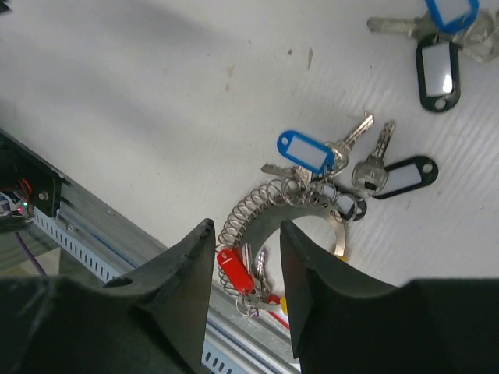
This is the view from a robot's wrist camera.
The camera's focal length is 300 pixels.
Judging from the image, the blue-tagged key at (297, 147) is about 49 mm long.
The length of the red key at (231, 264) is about 48 mm.
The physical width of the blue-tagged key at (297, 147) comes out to 23 mm.
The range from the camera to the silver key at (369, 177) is 223 mm.
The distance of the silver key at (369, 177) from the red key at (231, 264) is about 152 mm.
